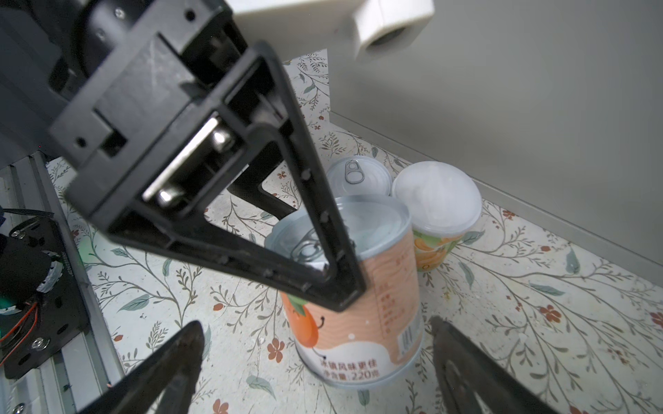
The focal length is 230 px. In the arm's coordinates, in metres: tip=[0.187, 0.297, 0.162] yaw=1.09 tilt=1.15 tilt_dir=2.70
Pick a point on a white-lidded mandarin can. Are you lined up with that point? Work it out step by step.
White-lidded mandarin can: at (357, 345)
Where the gripper would land if lowered straight down: (317, 336)
Gap right in the picture ≈ 0.016 m
Gap up in the picture ≈ -0.003 m
Picture right, in the arm's axes = (cos(yaw), sin(yaw)) = (cos(1.09), sin(1.09)) = (0.462, 0.887)
Picture up, in the arm's axes = (-sin(yaw), cos(yaw)) = (-0.887, 0.462)
Move = gap right × picture right + gap up × picture up = 0.016 × (0.462, 0.887) + (-0.003) × (-0.887, 0.462) = (0.010, 0.013) m
Goal = tip + move = (0.187, 0.297) + (0.010, 0.013) = (0.197, 0.310) m
Length of the move = √(0.010² + 0.013²) = 0.016 m
Lined up (within 0.02 m)? 0.016 < 0.02, so yes
